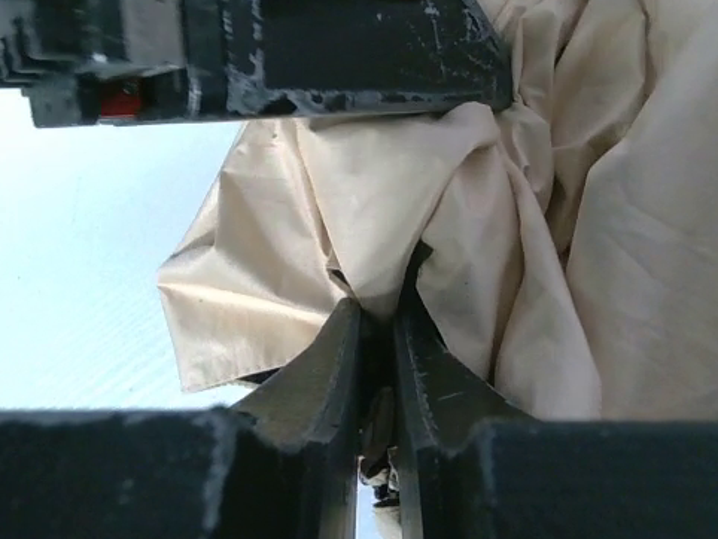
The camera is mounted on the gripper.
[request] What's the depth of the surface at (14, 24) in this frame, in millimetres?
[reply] That's 88 mm.
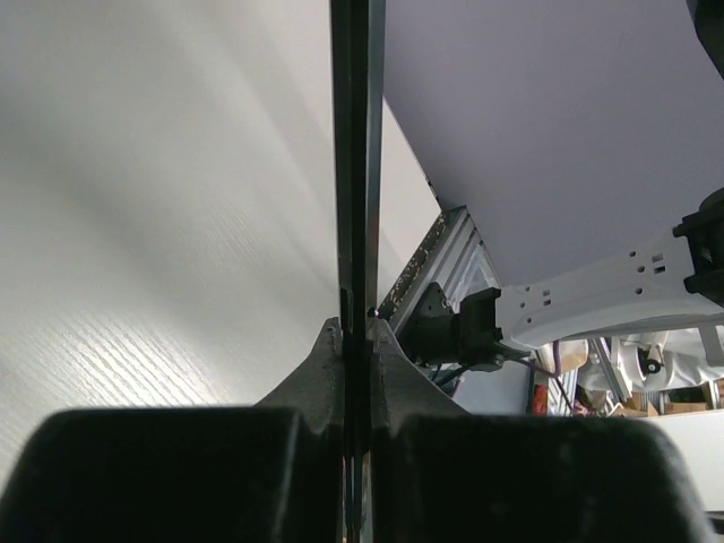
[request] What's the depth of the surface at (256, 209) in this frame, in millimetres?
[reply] That's 434 mm.
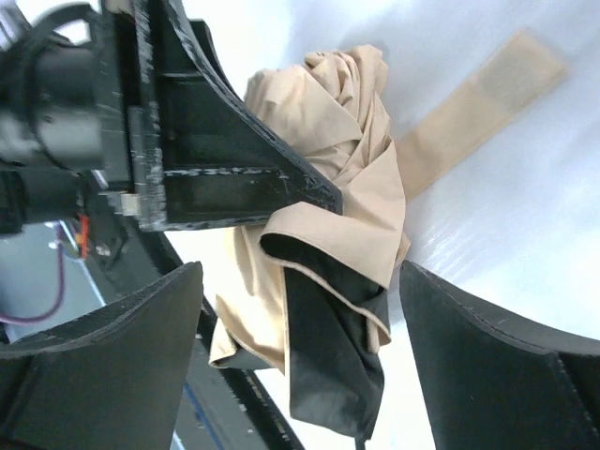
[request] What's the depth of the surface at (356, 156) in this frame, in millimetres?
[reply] That's 201 mm.
